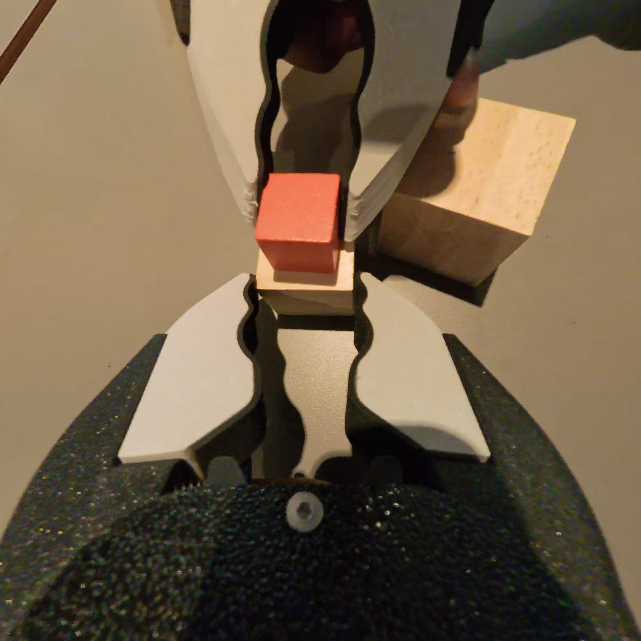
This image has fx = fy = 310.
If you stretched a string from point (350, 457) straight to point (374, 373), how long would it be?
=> about 7.2 centimeters
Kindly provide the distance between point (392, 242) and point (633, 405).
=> about 11.8 centimeters
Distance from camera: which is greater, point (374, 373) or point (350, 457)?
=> point (350, 457)
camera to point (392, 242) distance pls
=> about 14.4 centimeters
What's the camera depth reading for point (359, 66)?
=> about 19.1 centimeters
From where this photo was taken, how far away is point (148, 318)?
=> about 16.4 centimeters
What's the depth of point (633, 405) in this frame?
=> about 13.2 centimeters
